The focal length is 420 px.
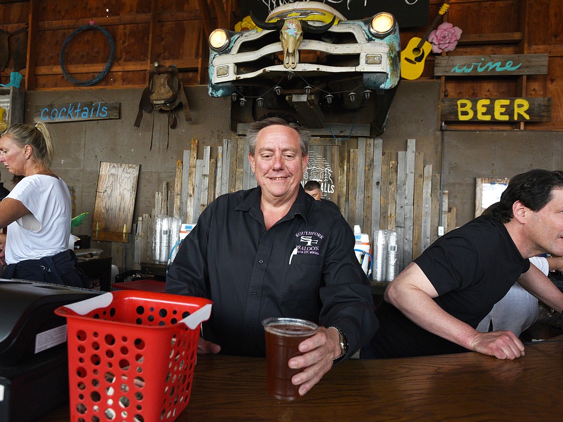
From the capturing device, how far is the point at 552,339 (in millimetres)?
1692

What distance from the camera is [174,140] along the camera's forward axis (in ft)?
18.3

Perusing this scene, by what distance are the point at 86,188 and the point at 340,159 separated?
3.63 meters

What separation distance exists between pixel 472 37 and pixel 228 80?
3.13 metres

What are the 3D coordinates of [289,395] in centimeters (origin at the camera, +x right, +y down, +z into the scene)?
(2, 41, 92)

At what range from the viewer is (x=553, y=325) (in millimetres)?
2406

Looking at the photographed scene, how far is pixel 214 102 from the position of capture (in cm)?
543

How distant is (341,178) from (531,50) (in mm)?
2554

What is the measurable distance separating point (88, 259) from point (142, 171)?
2005mm

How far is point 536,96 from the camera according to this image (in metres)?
4.80

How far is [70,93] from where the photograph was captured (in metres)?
6.01

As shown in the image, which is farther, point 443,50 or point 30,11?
point 30,11

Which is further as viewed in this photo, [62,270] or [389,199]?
[389,199]

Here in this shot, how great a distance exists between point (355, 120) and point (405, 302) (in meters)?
3.23

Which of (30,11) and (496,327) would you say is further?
(30,11)

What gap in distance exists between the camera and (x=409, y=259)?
486 cm

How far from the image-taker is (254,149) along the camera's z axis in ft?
5.47

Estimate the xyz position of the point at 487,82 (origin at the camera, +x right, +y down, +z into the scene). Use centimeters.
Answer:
(239, -149, 492)

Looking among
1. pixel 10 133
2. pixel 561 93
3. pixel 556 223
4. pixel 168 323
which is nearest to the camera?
pixel 168 323

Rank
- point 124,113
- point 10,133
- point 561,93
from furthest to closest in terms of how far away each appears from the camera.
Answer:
point 124,113 → point 561,93 → point 10,133

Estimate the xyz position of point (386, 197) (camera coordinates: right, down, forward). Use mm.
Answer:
(1242, -163, 4959)

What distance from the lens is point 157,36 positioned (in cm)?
581

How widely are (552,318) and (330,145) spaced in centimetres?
309
